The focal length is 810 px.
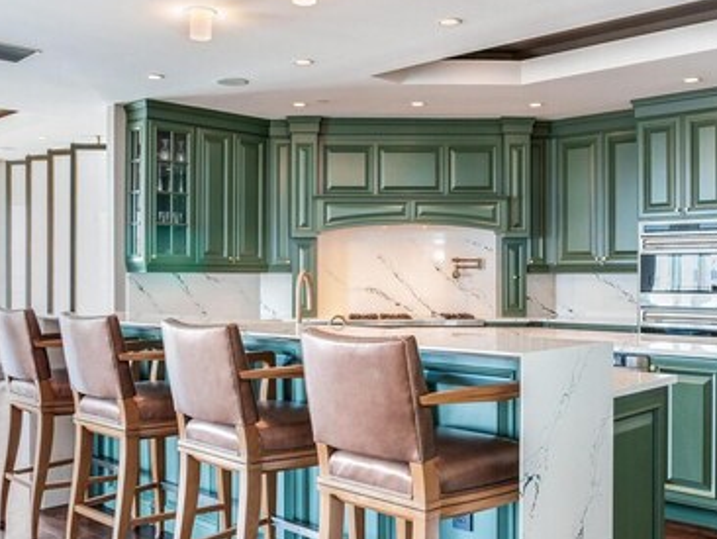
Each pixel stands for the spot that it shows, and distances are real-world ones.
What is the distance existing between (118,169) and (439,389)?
408 cm

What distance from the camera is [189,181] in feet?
20.1

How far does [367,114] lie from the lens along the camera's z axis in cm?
641

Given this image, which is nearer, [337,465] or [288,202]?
[337,465]

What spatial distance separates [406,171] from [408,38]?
2.15 meters

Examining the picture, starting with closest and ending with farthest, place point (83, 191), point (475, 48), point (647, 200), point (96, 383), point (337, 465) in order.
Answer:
point (337, 465) < point (96, 383) < point (475, 48) < point (647, 200) < point (83, 191)

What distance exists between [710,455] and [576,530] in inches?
66.6

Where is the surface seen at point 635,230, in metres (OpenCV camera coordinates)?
(2.12, -0.30, 6.26)

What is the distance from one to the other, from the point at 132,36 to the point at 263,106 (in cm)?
187

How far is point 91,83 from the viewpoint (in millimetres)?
5412

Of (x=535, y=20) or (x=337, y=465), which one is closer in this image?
(x=337, y=465)

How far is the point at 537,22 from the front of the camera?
13.5 feet

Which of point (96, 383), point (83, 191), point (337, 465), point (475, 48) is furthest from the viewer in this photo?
point (83, 191)

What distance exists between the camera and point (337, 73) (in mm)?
5146

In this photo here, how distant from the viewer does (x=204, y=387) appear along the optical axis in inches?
106

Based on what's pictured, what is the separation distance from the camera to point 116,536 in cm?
307

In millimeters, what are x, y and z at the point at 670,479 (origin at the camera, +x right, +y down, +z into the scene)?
(1467, 985, 3809)

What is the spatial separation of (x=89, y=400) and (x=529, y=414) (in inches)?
79.9

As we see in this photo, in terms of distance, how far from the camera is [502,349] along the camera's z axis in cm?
225

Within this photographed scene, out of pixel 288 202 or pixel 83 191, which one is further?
pixel 83 191

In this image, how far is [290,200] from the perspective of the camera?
6546 millimetres

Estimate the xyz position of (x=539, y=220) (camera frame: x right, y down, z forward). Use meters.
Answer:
(1.50, -0.40, 6.74)

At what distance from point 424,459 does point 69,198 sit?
22.6 ft
